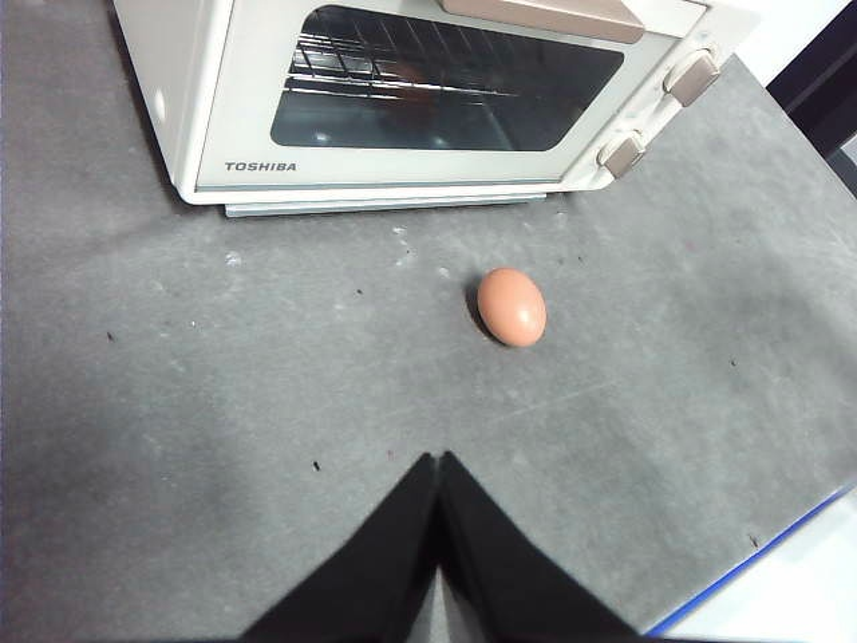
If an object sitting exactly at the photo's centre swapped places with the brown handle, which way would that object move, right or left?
right

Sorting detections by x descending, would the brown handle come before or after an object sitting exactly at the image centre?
before

